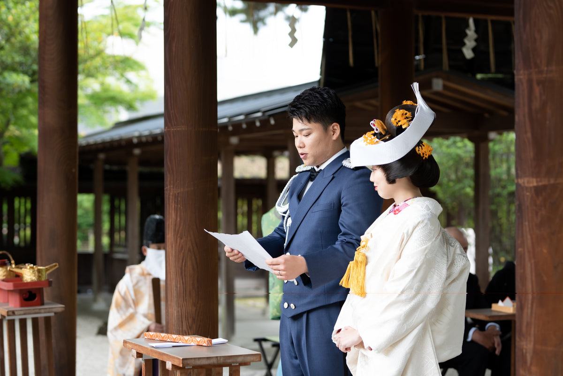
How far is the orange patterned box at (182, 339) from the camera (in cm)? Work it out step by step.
Endpoints: (143, 334), (211, 342)
Actual size: about 26.9 cm
Apparent size = sqrt((211 - 143)^2 + (342 - 334)^2) = 68 px
Focal length: about 630 px
Depth = focal length * actual size / apparent size = 630 * 26.9 / 68 = 249.2 cm
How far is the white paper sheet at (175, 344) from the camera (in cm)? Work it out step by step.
Endpoints: (151, 345), (227, 340)
Actual size: about 29.7 cm
Apparent size = sqrt((227 - 151)^2 + (345 - 340)^2) = 76 px
Depth = focal length * actual size / apparent size = 630 * 29.7 / 76 = 246.2 cm
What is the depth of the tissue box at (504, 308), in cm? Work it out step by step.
Endpoints: (491, 308), (515, 308)
Actual size: about 18.4 cm
Apparent size = 515 - 491 = 24 px
Depth = focal length * actual size / apparent size = 630 * 18.4 / 24 = 483.0 cm
